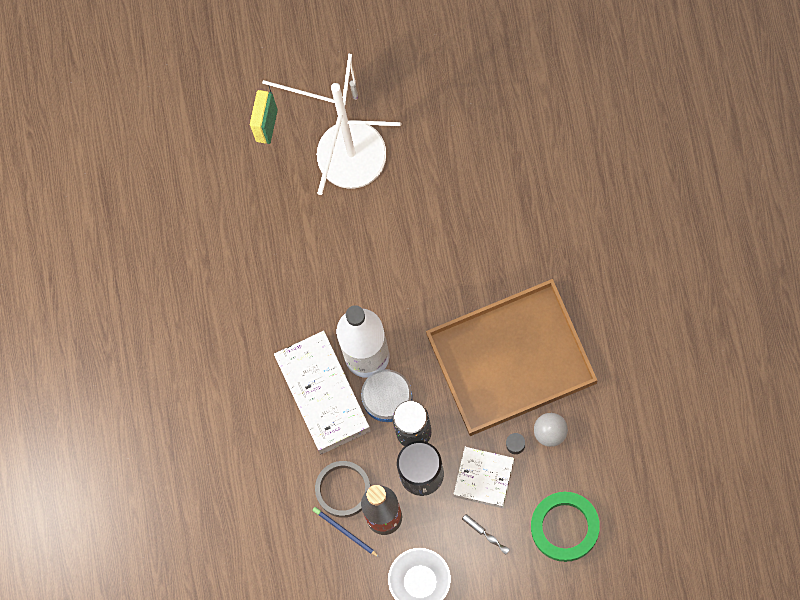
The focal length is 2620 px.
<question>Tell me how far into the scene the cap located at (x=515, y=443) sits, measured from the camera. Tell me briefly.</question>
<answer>Close to 4.37 m.</answer>
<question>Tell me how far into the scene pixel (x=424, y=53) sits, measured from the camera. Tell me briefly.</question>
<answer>Close to 4.56 m.</answer>
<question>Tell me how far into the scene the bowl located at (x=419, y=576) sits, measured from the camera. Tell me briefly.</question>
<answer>Close to 4.34 m.</answer>
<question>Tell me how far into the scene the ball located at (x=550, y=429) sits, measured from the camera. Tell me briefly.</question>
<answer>Close to 4.34 m.</answer>
